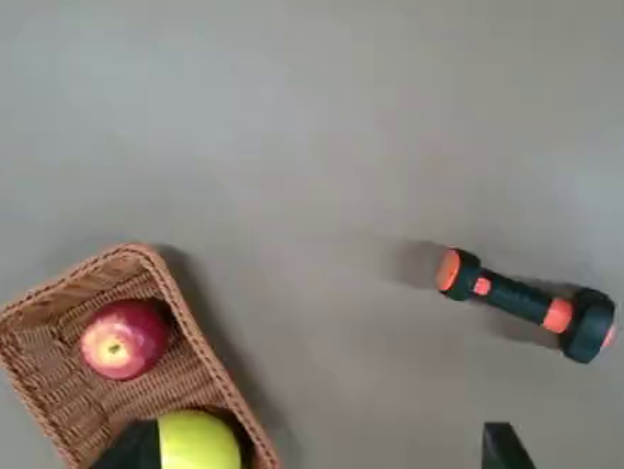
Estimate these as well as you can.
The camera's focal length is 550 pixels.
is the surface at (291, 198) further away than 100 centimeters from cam No
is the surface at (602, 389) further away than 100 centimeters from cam No
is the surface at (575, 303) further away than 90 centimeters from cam No
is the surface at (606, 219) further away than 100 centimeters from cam No
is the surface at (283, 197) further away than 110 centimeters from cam No
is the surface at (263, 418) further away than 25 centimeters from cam Yes
